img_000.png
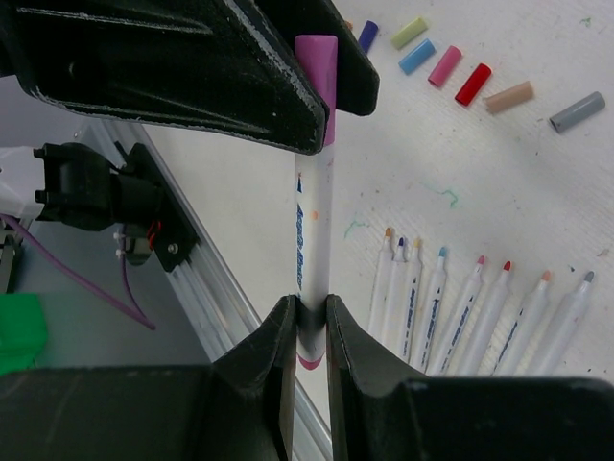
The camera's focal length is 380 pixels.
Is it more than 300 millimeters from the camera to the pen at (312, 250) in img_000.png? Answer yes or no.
No.

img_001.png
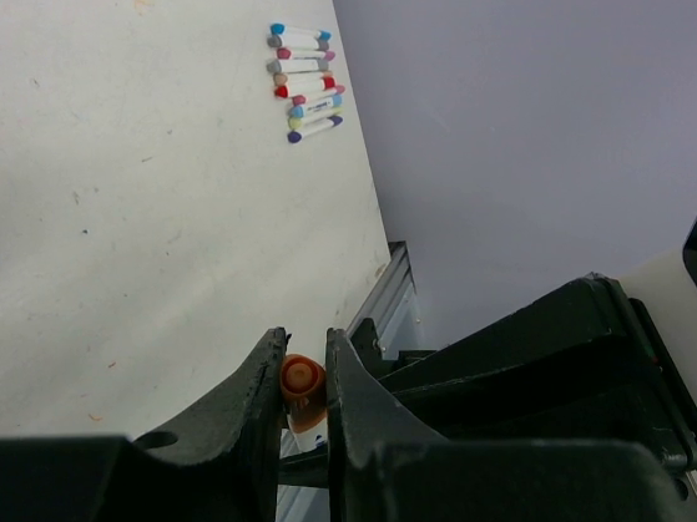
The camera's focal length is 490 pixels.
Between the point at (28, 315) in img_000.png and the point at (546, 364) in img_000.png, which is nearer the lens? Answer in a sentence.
The closer one is the point at (546, 364) in img_000.png.

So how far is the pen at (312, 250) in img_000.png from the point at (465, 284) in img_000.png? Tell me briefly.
About 200 millimeters.

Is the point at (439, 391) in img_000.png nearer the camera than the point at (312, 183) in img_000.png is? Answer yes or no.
Yes.

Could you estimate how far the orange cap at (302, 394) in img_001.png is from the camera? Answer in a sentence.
I'd say 129 millimeters.

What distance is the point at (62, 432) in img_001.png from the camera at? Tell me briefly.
Roughly 266 millimeters.

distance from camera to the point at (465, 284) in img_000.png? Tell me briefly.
Maybe 290 millimeters.

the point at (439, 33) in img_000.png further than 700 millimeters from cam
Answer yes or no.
No.

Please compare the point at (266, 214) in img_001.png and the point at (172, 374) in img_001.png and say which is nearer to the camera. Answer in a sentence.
It looks like the point at (172, 374) in img_001.png is nearer.

